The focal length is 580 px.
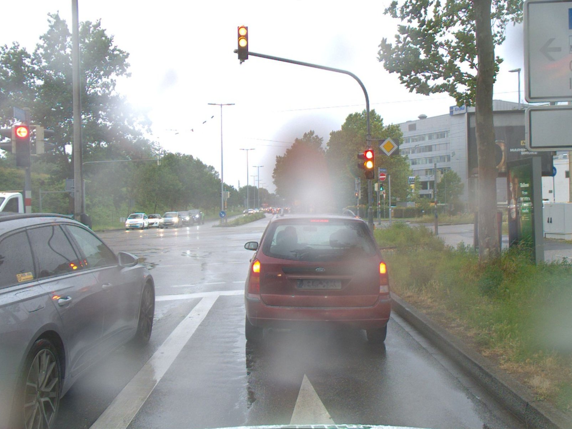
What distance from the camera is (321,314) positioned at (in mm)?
6004

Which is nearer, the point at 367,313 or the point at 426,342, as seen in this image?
the point at 367,313

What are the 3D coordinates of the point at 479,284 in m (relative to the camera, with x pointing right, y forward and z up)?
(3.21, 9.53, -1.10)

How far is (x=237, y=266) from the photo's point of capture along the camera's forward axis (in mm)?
6096

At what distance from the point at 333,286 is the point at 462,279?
4681 mm

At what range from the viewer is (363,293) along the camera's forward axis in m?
6.07

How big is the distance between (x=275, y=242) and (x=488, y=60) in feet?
11.0

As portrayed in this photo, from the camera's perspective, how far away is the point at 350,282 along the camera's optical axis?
607cm

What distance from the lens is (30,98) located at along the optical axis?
202 ft

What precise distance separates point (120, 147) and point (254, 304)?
5704 cm

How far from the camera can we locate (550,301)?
7126 millimetres

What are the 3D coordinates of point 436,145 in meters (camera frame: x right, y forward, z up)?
(1.88, 7.18, 0.82)

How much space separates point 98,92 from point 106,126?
4.26 meters

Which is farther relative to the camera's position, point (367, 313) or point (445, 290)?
point (445, 290)

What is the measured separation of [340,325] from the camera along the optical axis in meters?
5.98

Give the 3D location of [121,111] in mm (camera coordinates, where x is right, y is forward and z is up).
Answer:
(-19332, 67973, 11526)

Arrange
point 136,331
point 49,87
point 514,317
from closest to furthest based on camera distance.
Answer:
point 136,331, point 514,317, point 49,87

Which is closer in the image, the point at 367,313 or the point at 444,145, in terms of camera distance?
the point at 367,313

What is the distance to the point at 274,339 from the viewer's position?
19.5 ft

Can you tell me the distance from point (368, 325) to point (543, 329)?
1.96 m

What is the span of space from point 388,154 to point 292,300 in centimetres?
1132

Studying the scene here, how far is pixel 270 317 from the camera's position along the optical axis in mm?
6034

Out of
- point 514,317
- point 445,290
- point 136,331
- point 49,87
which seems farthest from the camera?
point 49,87
